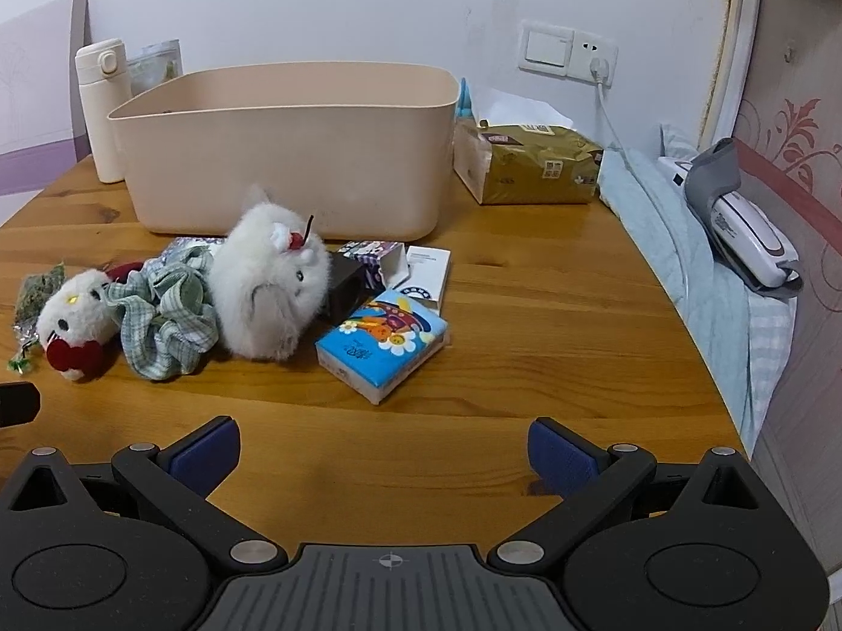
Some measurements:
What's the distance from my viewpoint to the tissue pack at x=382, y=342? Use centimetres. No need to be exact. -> Depth: 25 cm.
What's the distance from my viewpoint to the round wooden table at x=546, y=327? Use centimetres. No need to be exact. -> The round wooden table at x=546, y=327 sits about 30 cm away.
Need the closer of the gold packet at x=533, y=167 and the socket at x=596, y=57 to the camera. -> The closer one is the gold packet.
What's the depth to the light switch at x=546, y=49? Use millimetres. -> The camera is 620 mm from the light switch at x=546, y=49.
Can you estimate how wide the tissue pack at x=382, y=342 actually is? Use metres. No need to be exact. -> roughly 0.07 m
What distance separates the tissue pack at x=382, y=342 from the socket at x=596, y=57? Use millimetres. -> The distance is about 685 mm.
